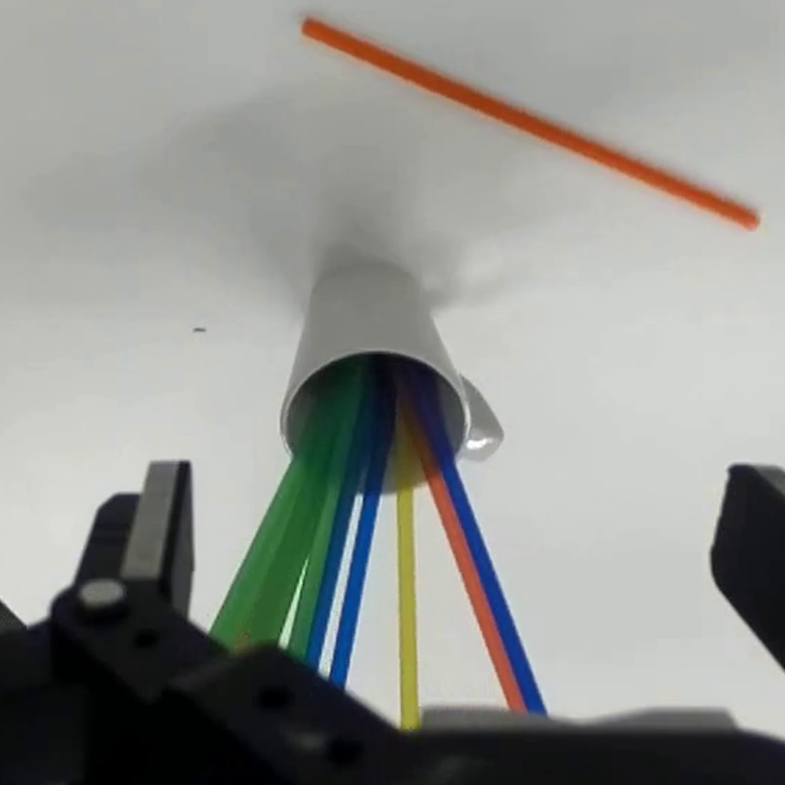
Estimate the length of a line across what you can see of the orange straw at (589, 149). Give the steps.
Actual span ≈ 25.2 cm
Endpoints: (302, 24), (759, 223)
Span in the image = √((759 − 302)² + (223 − 24)²) = 498 px
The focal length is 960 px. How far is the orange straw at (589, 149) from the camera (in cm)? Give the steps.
Distance = focal length × actual span ÷ span in the image = 960 × 25.2 ÷ 498 = 48.6 cm
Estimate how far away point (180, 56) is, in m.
0.457
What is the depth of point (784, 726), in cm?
72.0
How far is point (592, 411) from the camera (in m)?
0.564
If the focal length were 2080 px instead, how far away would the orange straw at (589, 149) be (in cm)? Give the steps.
Distance = focal length × actual span ÷ span in the image = 2080 × 25.2 ÷ 498 = 105.3 cm
